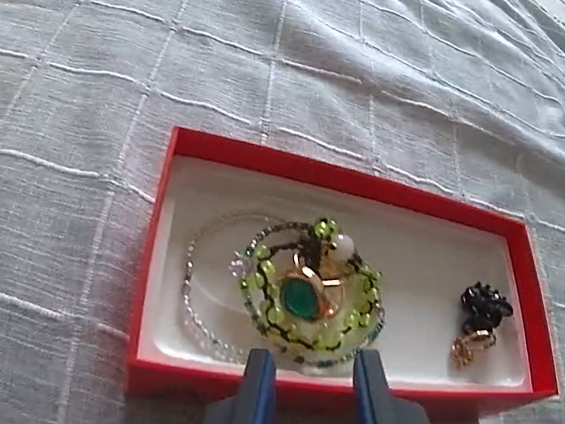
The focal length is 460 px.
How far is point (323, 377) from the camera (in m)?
0.166
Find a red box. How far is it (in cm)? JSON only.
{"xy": [334, 177], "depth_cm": 19.4}
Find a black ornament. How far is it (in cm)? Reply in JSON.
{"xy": [485, 303], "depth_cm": 19.4}
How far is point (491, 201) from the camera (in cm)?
32.1
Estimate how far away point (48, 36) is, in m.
0.227
